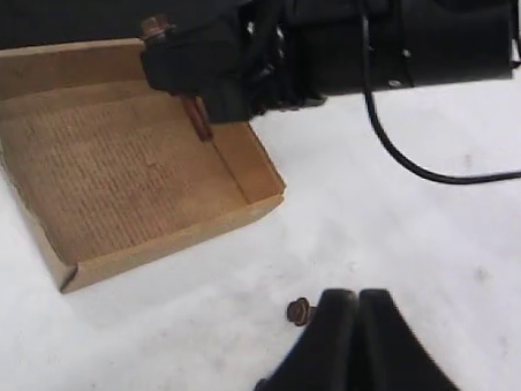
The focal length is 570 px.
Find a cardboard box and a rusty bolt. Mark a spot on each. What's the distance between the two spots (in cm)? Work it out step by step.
Cardboard box: at (106, 164), depth ≈ 39.6 cm
Rusty bolt: at (301, 311), depth ≈ 40.4 cm
Gap across the image ≈ 17.0 cm
Depth gap = 40.4 - 39.6 = 0.8 cm
Total distance = √(gap across the image² + depth gap²) = √(17.0² + 0.8²) = 17.0 cm
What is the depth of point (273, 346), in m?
0.39
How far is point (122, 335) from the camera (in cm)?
34.3
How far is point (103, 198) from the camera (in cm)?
38.0
